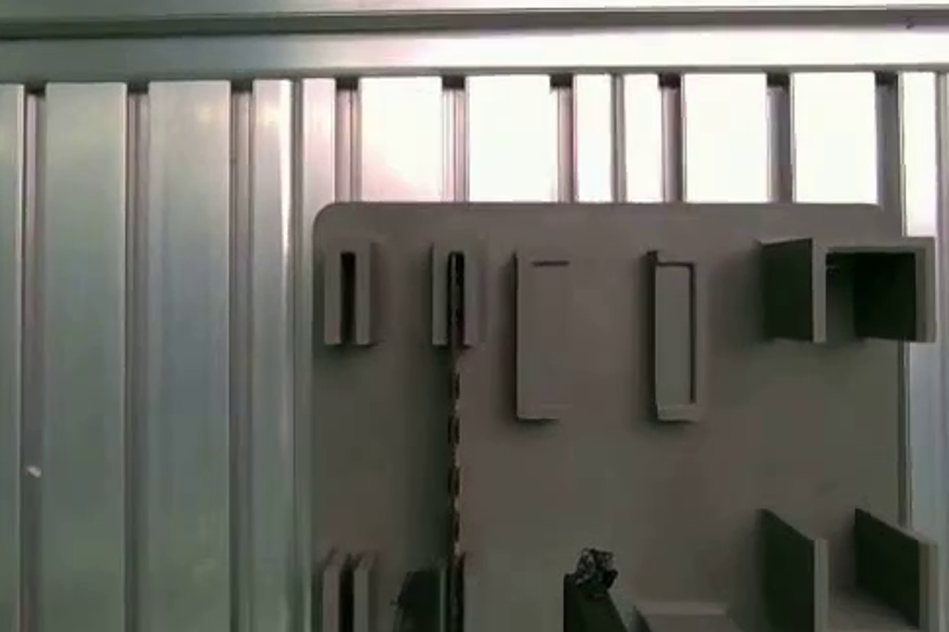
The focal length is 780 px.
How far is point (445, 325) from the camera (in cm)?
26.3
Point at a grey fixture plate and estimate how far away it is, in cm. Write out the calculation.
Position in the image: (640, 425)
Edges: (314, 459), (901, 459)
Apparent size = 901 - 314 = 587 px
Physical size ≈ 20.9 cm
Distance = focal length * physical size / apparent size = 780 * 20.9 / 587 = 27.8 cm
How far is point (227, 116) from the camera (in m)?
0.29
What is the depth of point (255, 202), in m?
0.29
